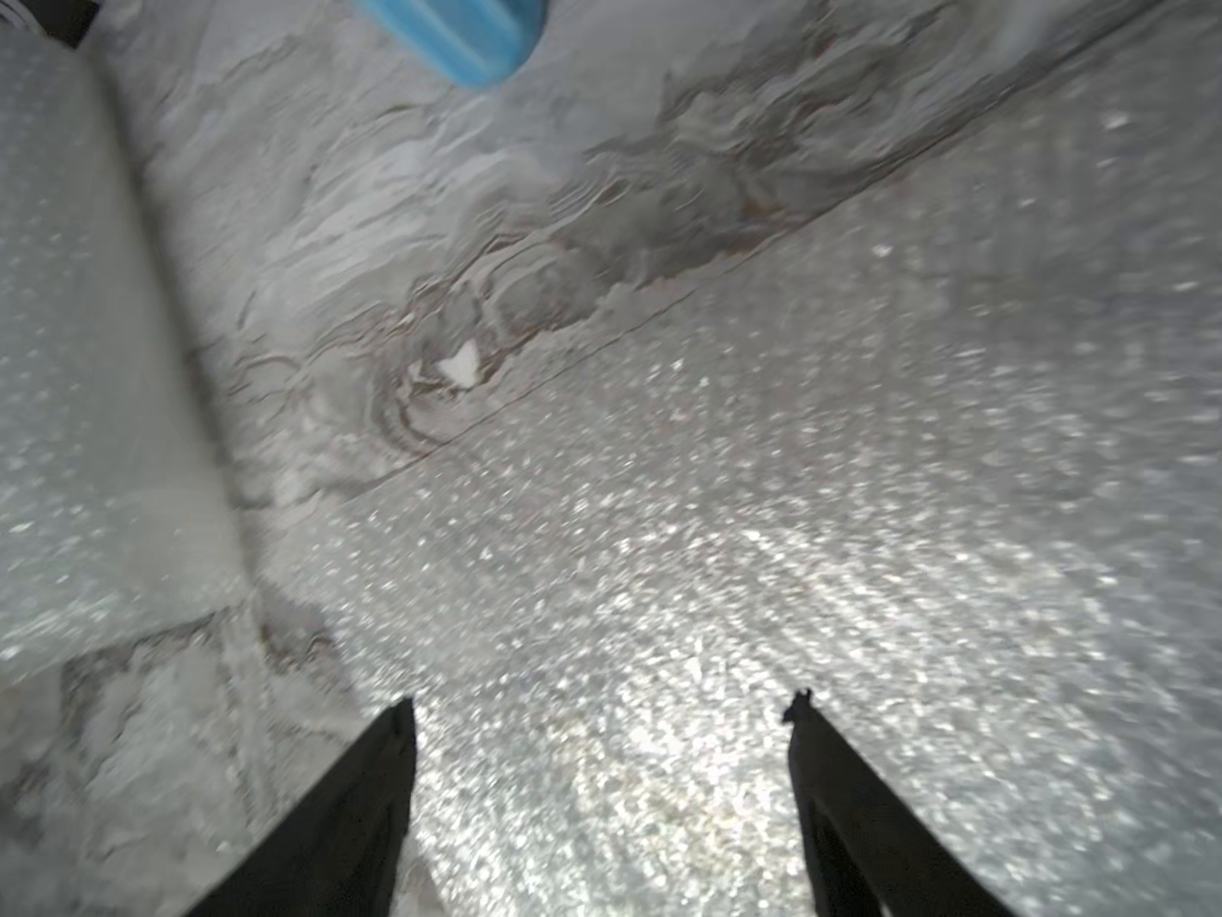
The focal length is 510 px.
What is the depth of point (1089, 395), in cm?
14.9
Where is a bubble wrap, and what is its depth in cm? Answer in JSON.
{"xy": [68, 542], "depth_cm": 22.5}
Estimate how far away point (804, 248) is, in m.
0.173
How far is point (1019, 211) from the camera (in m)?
0.152
